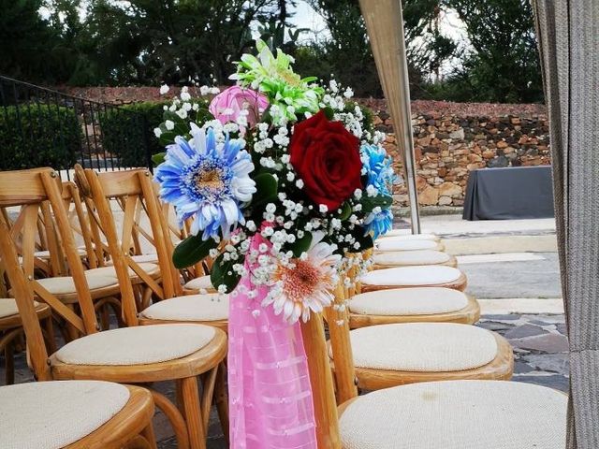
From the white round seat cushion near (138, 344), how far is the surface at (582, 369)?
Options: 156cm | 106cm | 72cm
106cm
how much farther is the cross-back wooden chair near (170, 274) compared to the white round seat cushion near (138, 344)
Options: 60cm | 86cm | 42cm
60cm
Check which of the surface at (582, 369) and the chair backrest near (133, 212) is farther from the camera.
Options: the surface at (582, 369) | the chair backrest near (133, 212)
the chair backrest near (133, 212)
